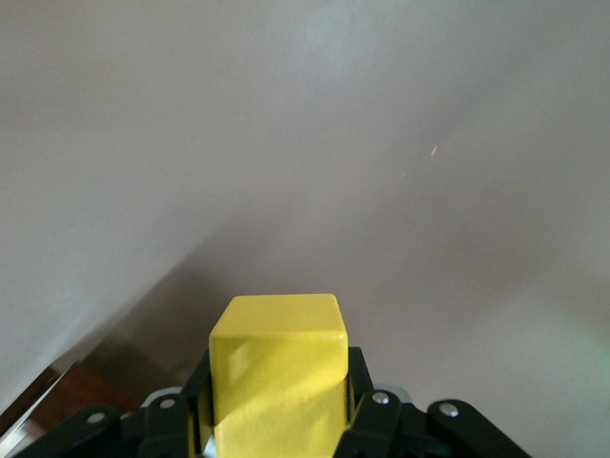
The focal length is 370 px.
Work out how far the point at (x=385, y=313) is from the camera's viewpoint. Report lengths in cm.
47.4cm

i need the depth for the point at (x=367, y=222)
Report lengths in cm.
44.3cm

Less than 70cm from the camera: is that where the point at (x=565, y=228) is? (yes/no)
yes

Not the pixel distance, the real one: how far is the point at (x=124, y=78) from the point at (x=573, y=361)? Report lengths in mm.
684mm

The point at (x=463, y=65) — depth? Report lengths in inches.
16.2in

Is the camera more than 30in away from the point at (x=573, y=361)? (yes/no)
no

